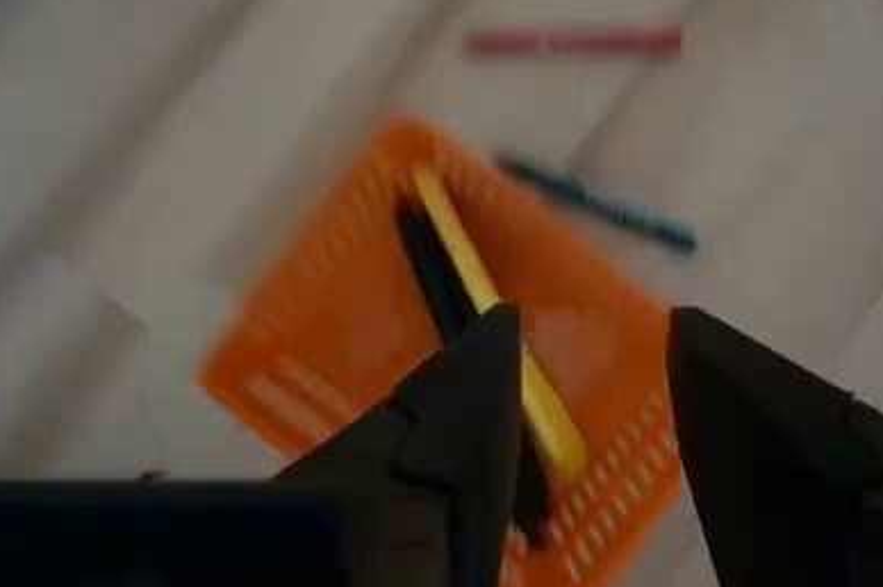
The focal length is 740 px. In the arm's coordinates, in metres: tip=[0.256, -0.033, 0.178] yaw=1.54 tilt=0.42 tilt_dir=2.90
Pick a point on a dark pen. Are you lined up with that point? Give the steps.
Dark pen: at (599, 203)
Going straight down, the gripper lands at: (523, 294)
Error right in the picture ≈ 0.030 m
Error up in the picture ≈ 0.037 m
Picture right, in the arm's axes = (cos(yaw), sin(yaw)) = (cos(1.54), sin(1.54)) = (0.031, 1.000)
Picture up, in the arm's axes = (-sin(yaw), cos(yaw)) = (-1.000, 0.031)
Move = error right × picture right + error up × picture up = 0.030 × (0.031, 1.000) + 0.037 × (-1.000, 0.031) = (-0.036, 0.031) m
Target = tip + move = (0.256, -0.033) + (-0.036, 0.031) = (0.220, -0.002) m
Distance to move = √((-0.036)² + 0.031²) = 0.048 m
Lined up (within 0.02 m)? 0.048 ≥ 0.02, so no
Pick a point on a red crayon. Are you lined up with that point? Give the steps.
Red crayon: at (574, 39)
Going straight down, the gripper lands at: (523, 294)
Error right in the picture ≈ 0.020 m
Error up in the picture ≈ 0.103 m
Picture right, in the arm's axes = (cos(yaw), sin(yaw)) = (cos(1.54), sin(1.54)) = (0.031, 1.000)
Picture up, in the arm's axes = (-sin(yaw), cos(yaw)) = (-1.000, 0.031)
Move = error right × picture right + error up × picture up = 0.020 × (0.031, 1.000) + 0.103 × (-1.000, 0.031) = (-0.102, 0.023) m
Target = tip + move = (0.256, -0.033) + (-0.102, 0.023) = (0.154, -0.010) m
Distance to move = √((-0.102)² + 0.023²) = 0.105 m
Lined up (within 0.02 m)? 0.105 ≥ 0.02, so no
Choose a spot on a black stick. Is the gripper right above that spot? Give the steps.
Black stick: at (433, 269)
Going straight down, the gripper lands at: (523, 294)
Error right in the picture ≈ -0.036 m
Error up in the picture ≈ 0.010 m
Picture right, in the arm's axes = (cos(yaw), sin(yaw)) = (cos(1.54), sin(1.54)) = (0.031, 1.000)
Picture up, in the arm's axes = (-sin(yaw), cos(yaw)) = (-1.000, 0.031)
Move = error right × picture right + error up × picture up = -0.036 × (0.031, 1.000) + 0.010 × (-1.000, 0.031) = (-0.011, -0.036) m
Target = tip + move = (0.256, -0.033) + (-0.011, -0.036) = (0.245, -0.069) m
Distance to move = √((-0.011)² + (-0.036)²) = 0.038 m
Lined up (within 0.02 m)? 0.038 ≥ 0.02, so no
